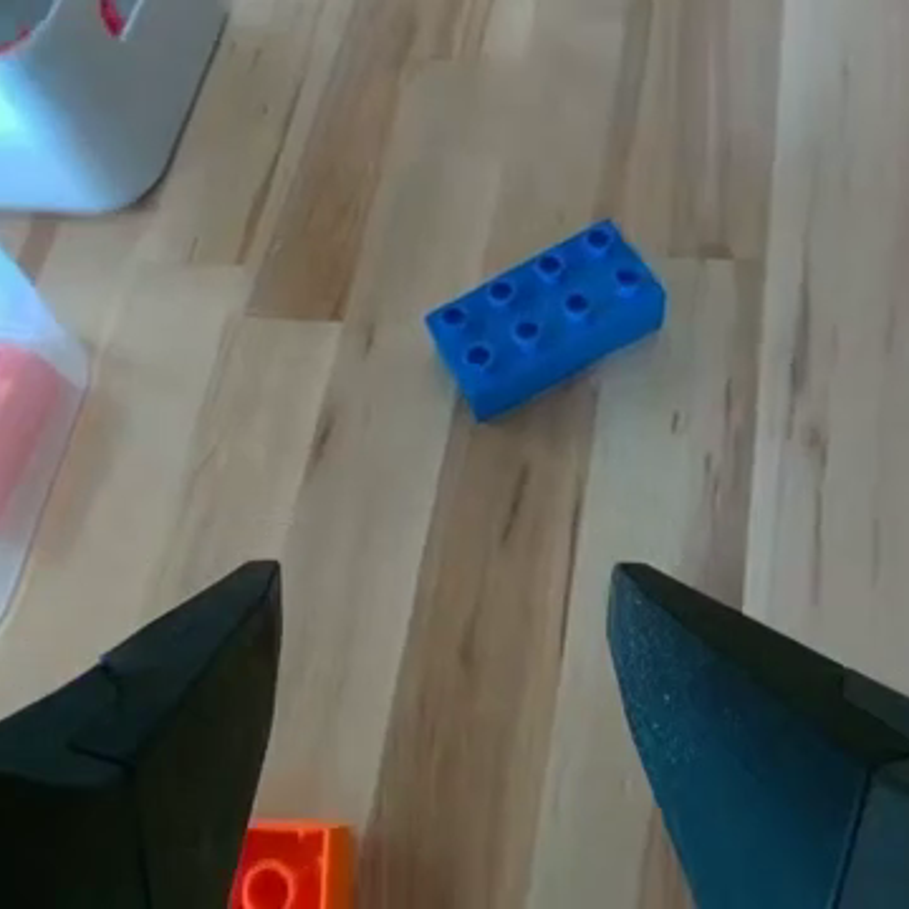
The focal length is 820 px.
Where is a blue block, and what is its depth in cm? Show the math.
Pixel: (571, 304)
Edges: (452, 371), (645, 266)
Apparent size = sqrt((645 - 452)^2 + (371 - 266)^2) = 220 px
True size: about 6.3 cm
Distance from the camera = focal length * true size / apparent size = 820 * 6.3 / 220 = 23.5 cm
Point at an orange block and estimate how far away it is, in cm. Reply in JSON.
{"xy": [281, 842], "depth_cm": 20.3}
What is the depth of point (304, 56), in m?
0.335
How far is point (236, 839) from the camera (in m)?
0.085
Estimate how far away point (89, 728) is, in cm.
6.2
